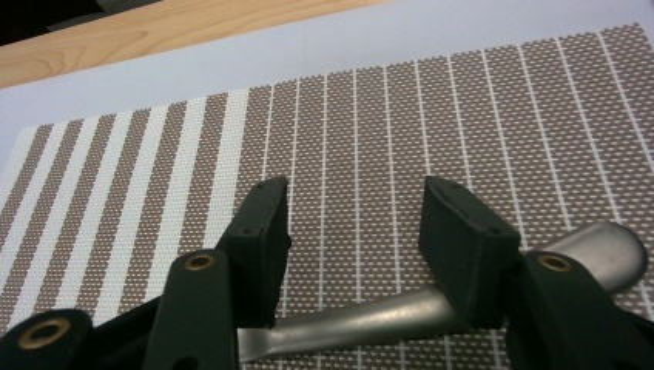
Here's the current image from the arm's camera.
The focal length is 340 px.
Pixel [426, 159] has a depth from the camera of 12.1 cm.
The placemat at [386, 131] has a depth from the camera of 12.9 cm.
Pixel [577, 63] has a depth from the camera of 11.9 cm.
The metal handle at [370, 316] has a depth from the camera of 10.1 cm.
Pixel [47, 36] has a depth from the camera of 28.0 cm.
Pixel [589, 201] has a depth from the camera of 10.1 cm.
